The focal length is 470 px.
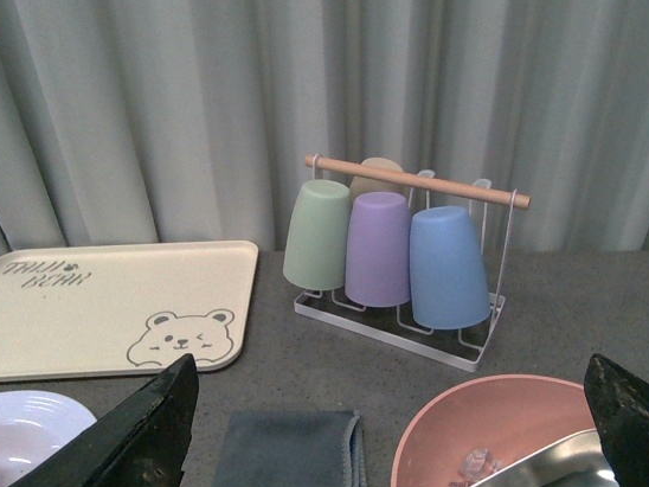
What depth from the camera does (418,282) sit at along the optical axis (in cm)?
46.7

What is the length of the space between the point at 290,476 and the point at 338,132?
1.483ft

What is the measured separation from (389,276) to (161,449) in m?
0.41

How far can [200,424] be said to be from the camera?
44.6 cm

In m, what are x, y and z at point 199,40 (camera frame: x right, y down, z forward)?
(-0.152, -0.247, 0.589)

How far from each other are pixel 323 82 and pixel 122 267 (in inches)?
15.44

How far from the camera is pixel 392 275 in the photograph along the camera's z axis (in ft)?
1.59

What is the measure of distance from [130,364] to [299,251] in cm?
22.3

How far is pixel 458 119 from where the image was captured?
0.66m

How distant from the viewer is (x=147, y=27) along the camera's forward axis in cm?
59.6

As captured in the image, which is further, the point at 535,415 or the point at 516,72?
the point at 516,72

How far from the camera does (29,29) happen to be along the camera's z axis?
1.898ft

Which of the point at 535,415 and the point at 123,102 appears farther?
the point at 123,102

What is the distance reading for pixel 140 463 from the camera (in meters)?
0.08

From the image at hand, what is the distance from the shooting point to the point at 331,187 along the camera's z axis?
20.35 inches

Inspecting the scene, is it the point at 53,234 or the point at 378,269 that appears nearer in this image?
the point at 378,269

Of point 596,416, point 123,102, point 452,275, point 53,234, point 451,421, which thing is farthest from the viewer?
point 53,234

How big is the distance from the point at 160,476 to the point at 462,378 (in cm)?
44.7

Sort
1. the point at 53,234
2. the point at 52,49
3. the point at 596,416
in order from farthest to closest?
the point at 53,234 → the point at 52,49 → the point at 596,416

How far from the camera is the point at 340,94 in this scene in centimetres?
65.0

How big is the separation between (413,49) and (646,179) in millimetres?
384

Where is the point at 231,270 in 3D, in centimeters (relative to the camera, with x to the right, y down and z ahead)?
(-13.3, 3.9, 68.4)

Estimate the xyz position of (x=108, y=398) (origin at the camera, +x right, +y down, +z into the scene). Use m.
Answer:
(-0.221, 0.159, 0.483)
